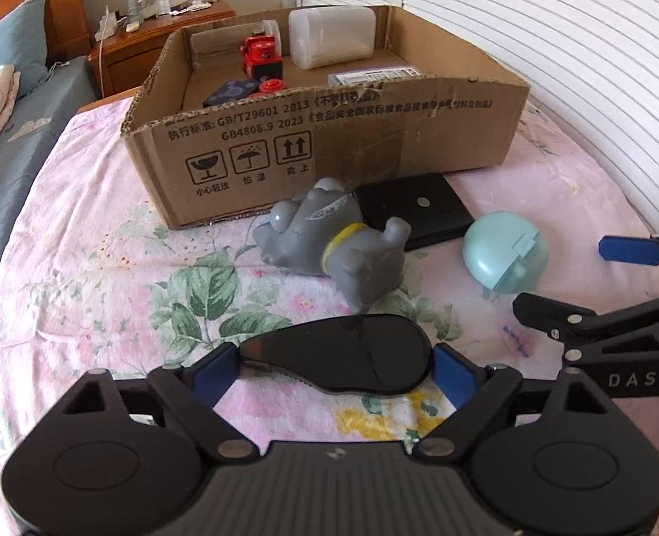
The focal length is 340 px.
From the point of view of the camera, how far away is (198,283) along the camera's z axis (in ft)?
0.58

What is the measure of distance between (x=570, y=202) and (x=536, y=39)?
344 mm

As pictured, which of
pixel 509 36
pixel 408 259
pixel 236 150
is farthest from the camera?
pixel 509 36

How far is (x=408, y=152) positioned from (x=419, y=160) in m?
0.01

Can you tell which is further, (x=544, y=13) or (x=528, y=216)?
(x=544, y=13)

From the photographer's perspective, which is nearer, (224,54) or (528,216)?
(528,216)

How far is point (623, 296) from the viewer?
17.0 cm

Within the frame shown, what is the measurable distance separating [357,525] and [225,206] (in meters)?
0.18

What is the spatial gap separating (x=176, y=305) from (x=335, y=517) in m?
0.15

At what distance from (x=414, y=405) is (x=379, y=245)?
0.07 m

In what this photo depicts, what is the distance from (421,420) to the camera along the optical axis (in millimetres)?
137

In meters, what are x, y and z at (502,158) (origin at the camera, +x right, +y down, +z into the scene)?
(0.131, -0.083, 0.227)

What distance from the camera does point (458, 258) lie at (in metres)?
0.19

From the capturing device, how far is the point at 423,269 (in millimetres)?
185

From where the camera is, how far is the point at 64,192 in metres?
0.23

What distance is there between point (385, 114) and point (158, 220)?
6.20 inches

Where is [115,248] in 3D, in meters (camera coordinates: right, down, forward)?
(-0.137, -0.012, 0.189)

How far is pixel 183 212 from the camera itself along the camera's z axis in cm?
18.8

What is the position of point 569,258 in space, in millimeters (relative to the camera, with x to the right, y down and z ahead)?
(162, -6, 190)

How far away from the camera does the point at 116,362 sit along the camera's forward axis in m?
0.15

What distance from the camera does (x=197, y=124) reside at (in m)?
0.15

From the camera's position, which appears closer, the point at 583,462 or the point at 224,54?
the point at 583,462

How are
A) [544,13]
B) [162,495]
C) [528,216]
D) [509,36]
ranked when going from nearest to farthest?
1. [162,495]
2. [528,216]
3. [544,13]
4. [509,36]
